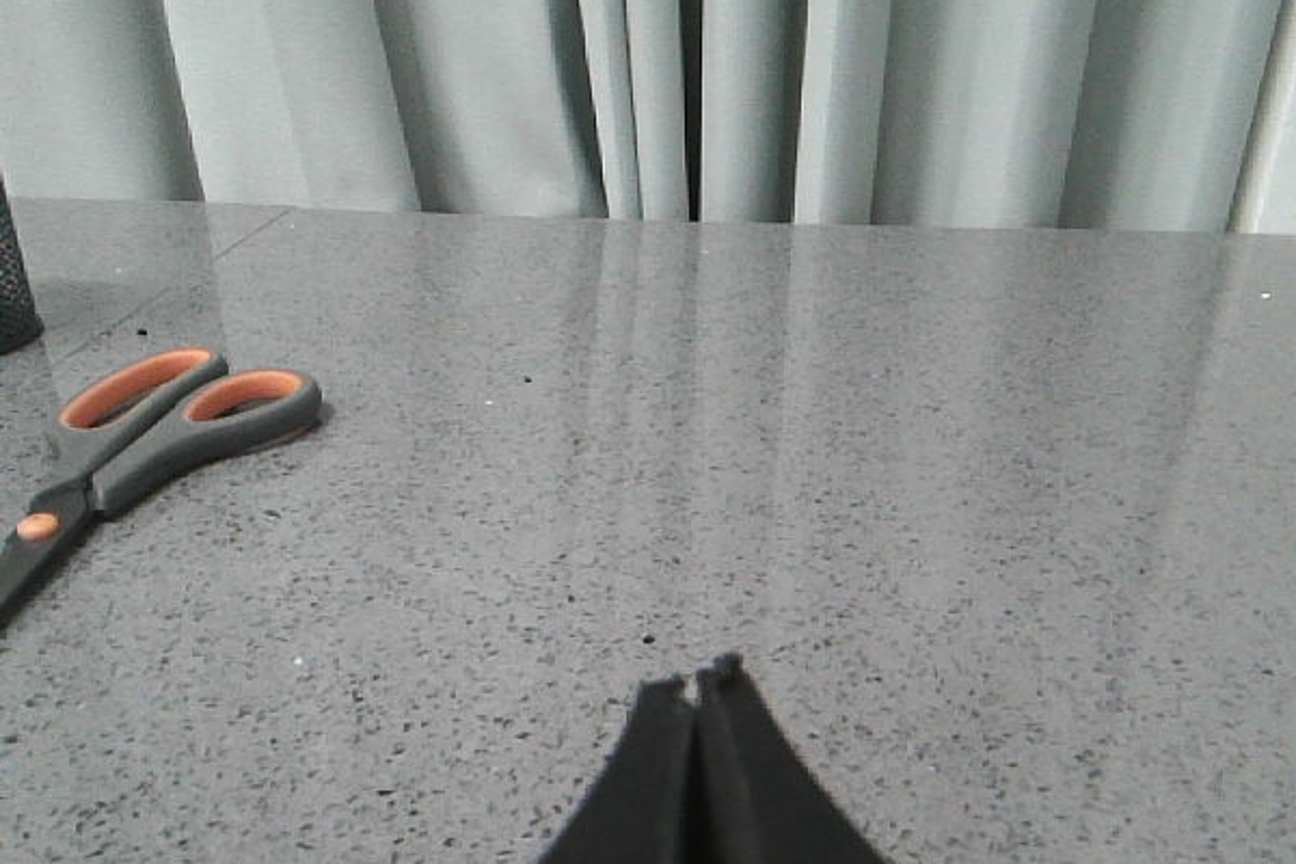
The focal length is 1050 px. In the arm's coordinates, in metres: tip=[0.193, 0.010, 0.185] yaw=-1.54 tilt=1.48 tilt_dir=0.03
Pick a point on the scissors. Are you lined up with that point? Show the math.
Scissors: pixel (152, 435)
Spot straight below the gripper: below the image
Error right in the image ~ -0.172 m
Error up in the image ~ 0.220 m
Image right, in the arm's axes = (cos(yaw), sin(yaw)) = (cos(-1.54), sin(-1.54)) = (0.031, -1.000)
Image up, in the arm's axes = (-sin(yaw), cos(yaw)) = (1.000, 0.031)
Move = error right * image right + error up * image up = -0.172 * (0.031, -1.000) + 0.220 * (1.000, 0.031) = (0.215, 0.179) m
Goal = tip + move = (0.193, 0.010) + (0.215, 0.179) = (0.408, 0.189) m
Length of the move = sqrt(0.215**2 + 0.179**2) = 0.280 m
Lined up (within 0.02 m)? 0.280 >= 0.02, so no
